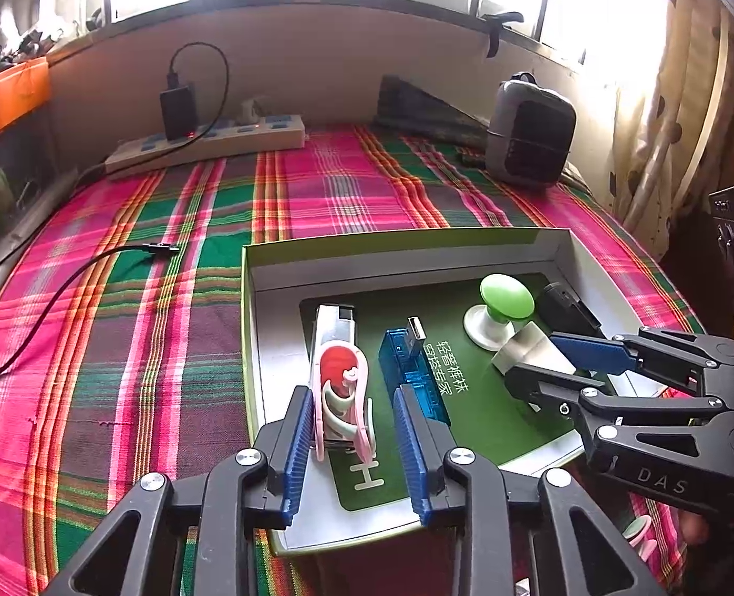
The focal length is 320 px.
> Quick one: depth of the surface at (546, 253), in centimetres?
23.4 cm
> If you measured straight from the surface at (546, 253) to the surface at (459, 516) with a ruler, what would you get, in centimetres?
22.9 cm
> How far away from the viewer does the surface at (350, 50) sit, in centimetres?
36.6 cm
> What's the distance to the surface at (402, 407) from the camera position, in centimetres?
10.3 cm
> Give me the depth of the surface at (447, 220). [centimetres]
27.3 cm
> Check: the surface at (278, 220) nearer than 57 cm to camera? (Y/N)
Y
